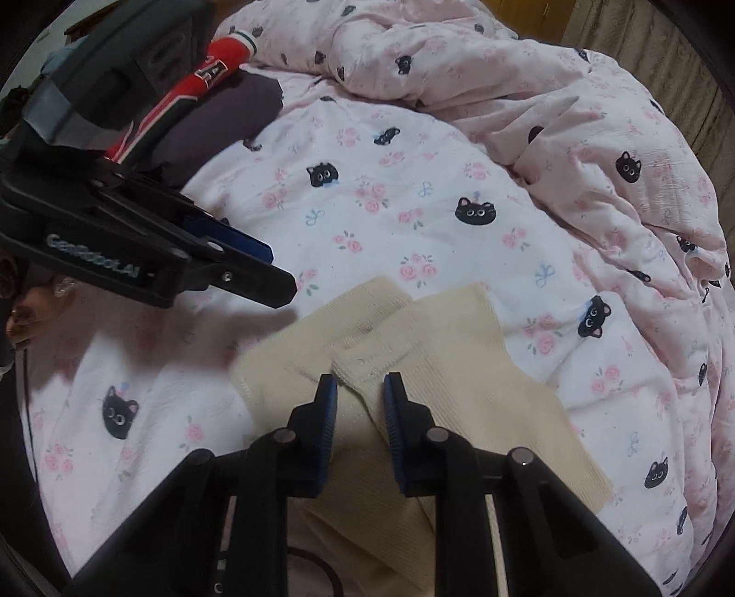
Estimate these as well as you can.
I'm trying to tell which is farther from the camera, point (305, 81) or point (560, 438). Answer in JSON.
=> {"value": "point (305, 81)"}
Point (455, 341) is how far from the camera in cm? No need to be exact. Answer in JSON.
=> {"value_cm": 15}
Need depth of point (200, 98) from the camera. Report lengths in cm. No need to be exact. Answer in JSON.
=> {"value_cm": 19}
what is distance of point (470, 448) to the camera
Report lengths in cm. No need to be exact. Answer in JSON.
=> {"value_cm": 7}
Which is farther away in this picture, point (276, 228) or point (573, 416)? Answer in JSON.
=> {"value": "point (276, 228)"}
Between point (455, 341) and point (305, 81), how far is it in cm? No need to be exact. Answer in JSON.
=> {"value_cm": 50}
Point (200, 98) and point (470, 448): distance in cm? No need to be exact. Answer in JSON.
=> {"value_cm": 34}
